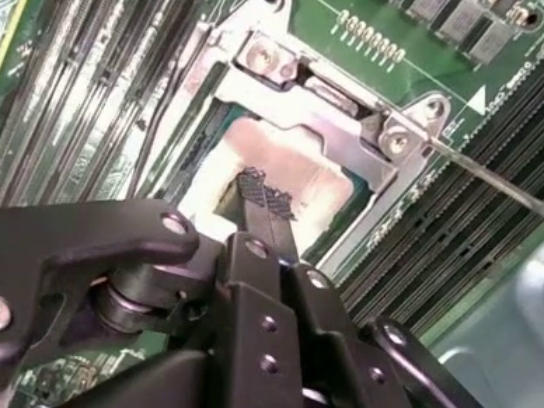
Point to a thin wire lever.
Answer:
(519,192)

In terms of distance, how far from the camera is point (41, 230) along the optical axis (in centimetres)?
8.7

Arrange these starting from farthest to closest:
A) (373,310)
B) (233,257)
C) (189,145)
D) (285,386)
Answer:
1. (373,310)
2. (189,145)
3. (233,257)
4. (285,386)

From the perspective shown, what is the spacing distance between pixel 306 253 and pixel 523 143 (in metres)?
0.071

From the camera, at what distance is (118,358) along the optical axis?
0.206 m

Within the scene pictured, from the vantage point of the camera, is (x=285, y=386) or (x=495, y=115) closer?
(x=285, y=386)

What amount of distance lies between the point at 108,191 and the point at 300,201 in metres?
0.059

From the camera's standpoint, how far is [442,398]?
107 mm

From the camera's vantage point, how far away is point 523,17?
15.9 centimetres

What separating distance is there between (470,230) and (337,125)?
0.062 m

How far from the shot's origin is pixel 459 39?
154 mm

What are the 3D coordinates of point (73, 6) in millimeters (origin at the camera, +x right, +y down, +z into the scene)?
(-52, -52, 144)

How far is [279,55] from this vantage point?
0.503 feet

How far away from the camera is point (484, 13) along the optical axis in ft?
0.502

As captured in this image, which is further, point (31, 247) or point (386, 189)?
point (386, 189)

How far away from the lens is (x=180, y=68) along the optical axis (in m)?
0.156

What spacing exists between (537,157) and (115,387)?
15.1 centimetres

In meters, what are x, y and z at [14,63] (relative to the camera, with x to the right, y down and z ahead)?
(-0.062, -0.034, 0.132)
